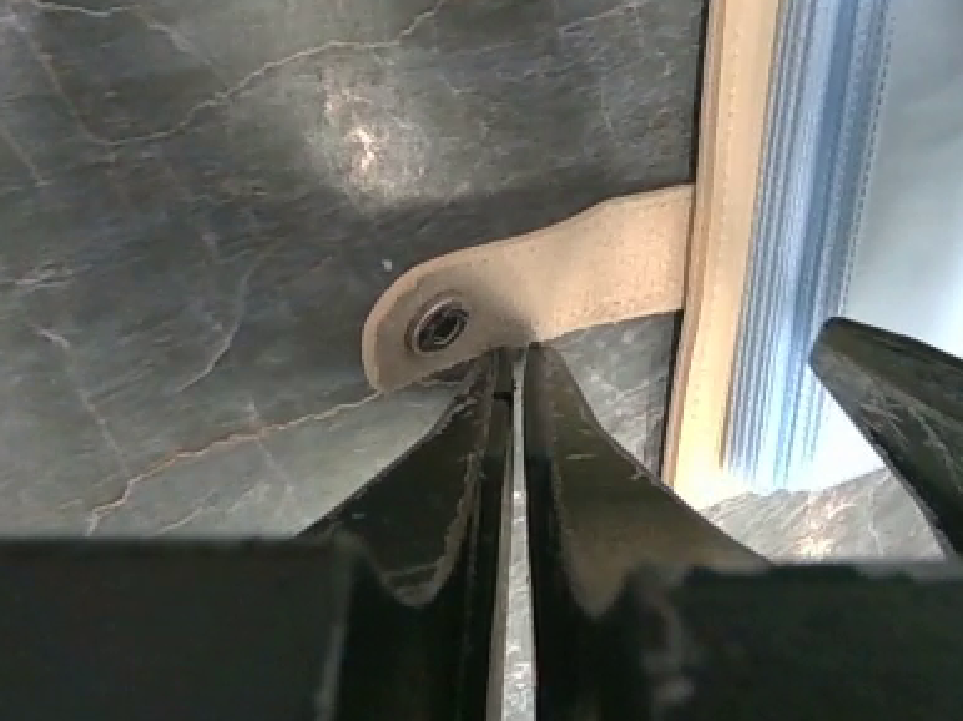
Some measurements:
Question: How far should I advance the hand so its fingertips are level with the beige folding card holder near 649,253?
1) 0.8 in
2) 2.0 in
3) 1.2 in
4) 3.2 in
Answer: 1

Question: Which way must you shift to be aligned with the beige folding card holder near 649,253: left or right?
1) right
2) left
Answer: 1

